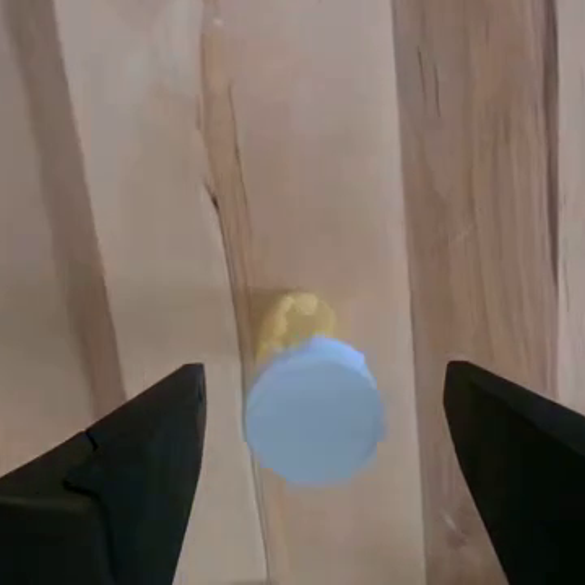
In the left-right direction, how far is the white cap at (311, 398) from the fingers? Report lengths in centimetres.
Left 0.6 cm.
